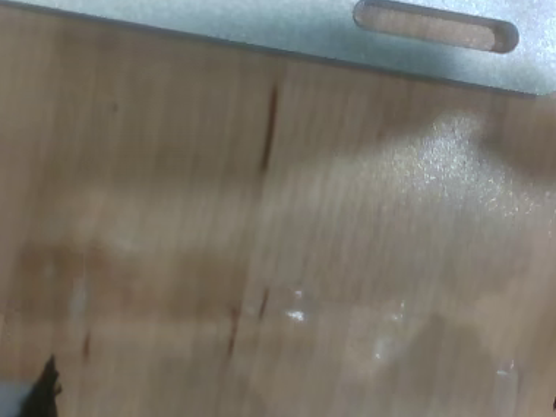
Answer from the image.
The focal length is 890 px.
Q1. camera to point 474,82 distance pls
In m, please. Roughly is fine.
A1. 0.17 m.

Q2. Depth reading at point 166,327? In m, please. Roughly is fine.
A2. 0.18 m.

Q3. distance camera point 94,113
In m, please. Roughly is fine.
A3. 0.17 m.

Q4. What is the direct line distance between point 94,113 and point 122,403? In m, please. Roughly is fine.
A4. 0.06 m.

